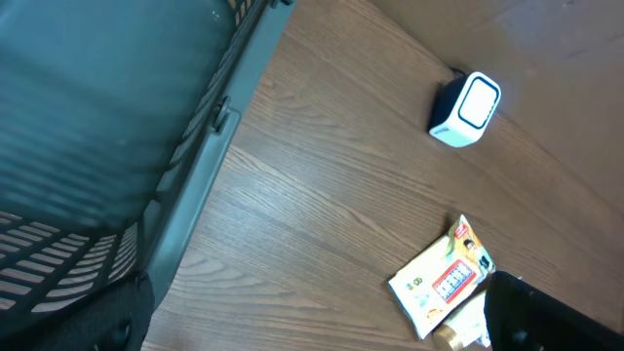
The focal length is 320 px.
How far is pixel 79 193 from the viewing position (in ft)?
1.19

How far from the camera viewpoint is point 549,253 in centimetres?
76.7

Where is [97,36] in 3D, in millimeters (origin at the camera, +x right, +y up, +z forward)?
(-264, 170, 382)

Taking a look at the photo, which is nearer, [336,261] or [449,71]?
[336,261]

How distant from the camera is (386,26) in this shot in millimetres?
611

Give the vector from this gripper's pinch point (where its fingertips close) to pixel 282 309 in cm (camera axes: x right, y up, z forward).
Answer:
(-4.6, -17.0, 38.6)

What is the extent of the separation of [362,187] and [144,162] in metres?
0.34

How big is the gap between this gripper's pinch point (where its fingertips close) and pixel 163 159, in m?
0.36

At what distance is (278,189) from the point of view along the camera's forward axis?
0.49 metres

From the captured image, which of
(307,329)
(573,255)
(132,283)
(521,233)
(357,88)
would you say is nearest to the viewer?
(132,283)

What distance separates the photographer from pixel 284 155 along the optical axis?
1.651 feet

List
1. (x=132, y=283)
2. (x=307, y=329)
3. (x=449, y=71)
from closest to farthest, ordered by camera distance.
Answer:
(x=132, y=283) < (x=307, y=329) < (x=449, y=71)

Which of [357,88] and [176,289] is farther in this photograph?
[357,88]

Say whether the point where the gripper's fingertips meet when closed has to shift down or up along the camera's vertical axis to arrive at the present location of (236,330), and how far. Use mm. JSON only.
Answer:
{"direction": "down", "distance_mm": 186}

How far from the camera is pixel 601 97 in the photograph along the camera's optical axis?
0.59 m

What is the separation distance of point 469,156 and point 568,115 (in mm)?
223

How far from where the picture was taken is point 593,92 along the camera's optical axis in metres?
0.58

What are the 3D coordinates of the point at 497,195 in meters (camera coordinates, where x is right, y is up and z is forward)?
(0.413, -0.044, 0.705)

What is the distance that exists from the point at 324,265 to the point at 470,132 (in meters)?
0.37

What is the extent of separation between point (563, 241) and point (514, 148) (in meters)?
0.28

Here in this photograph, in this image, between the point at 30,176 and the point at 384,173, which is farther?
the point at 384,173

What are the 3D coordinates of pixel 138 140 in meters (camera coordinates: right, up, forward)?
(-0.217, 0.044, 0.392)

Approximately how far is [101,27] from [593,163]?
1.04 metres

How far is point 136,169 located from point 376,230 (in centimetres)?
39.0

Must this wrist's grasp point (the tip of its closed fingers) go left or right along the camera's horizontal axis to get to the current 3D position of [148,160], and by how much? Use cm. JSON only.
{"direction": "left", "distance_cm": 20.5}

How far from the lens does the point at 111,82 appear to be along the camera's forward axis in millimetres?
385

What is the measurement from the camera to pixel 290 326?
1.587ft
